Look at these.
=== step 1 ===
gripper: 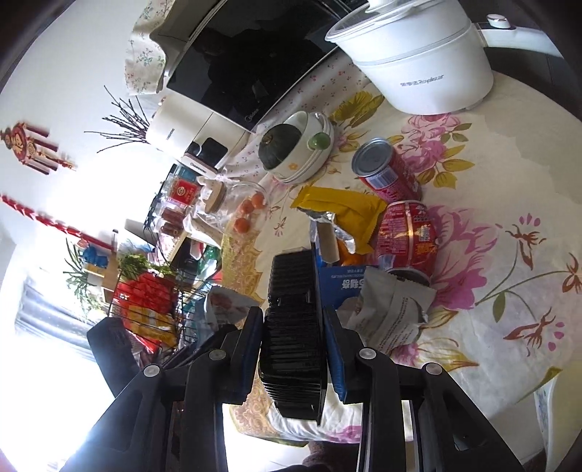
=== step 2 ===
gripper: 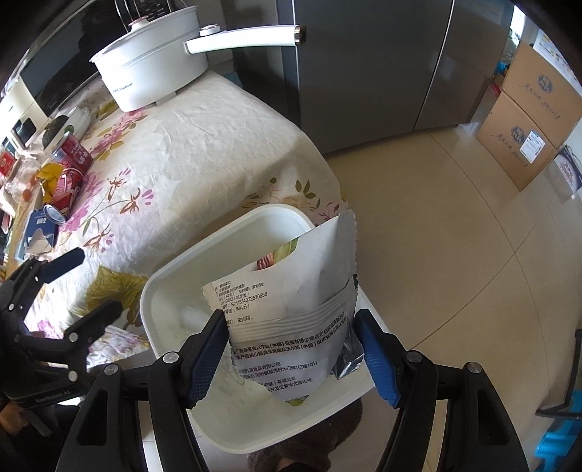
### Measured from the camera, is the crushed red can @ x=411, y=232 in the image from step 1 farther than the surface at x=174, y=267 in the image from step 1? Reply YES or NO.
NO

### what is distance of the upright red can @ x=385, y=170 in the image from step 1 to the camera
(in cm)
18.6 cm

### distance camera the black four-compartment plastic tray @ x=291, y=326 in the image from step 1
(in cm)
10.7 cm

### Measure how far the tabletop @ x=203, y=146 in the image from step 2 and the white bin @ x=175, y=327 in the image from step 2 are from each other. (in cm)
22.8 cm

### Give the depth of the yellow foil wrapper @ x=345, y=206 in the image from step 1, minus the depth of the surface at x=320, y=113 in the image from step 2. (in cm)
-13.6 cm

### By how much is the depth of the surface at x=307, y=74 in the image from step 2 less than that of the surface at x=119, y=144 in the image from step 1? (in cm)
28.2 cm

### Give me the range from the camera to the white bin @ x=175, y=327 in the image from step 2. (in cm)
25.1 cm

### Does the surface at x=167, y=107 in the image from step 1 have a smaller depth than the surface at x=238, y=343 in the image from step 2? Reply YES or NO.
NO

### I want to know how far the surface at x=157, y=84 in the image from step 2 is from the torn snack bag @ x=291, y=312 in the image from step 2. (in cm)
43.6 cm

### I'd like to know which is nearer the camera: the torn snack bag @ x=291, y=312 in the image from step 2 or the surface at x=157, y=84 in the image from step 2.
the torn snack bag @ x=291, y=312 in the image from step 2

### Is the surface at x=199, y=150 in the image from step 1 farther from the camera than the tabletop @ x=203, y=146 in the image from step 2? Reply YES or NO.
YES

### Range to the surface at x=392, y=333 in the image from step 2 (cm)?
42.5 cm

